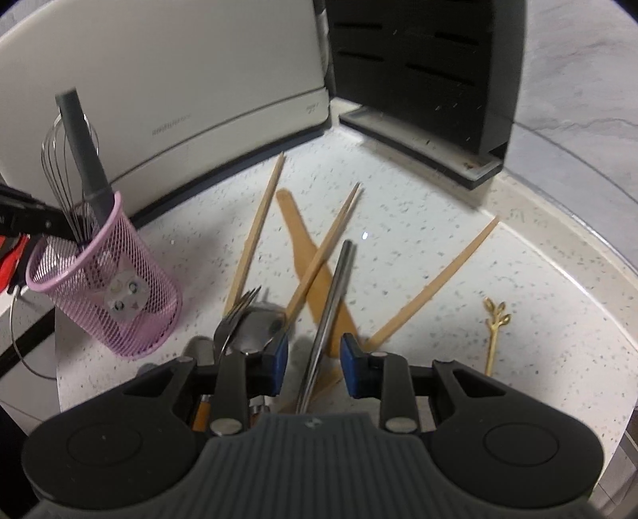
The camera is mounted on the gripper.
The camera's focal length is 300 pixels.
Operator: How far away does the point at (296, 459) sit from the point where this was shot in mm? Tell me briefly.
Robot: About 46 mm from the camera.
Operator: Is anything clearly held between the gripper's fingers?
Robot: No, nothing clearly held
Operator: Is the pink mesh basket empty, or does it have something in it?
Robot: It has utensils in it
Operator: closer to camera: the fork seen at (235, 315) or the point at (234, 177)? Answer in a sentence.
Robot: That would be the fork seen at (235, 315).
Operator: Is the gold pick seen at (495, 331) farther from the camera than the wooden spatula seen at (299, 236)? Return a boolean.
Robot: False
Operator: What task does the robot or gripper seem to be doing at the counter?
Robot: It seems to be sorting loose kitchen utensils, probably into the mesh basket.
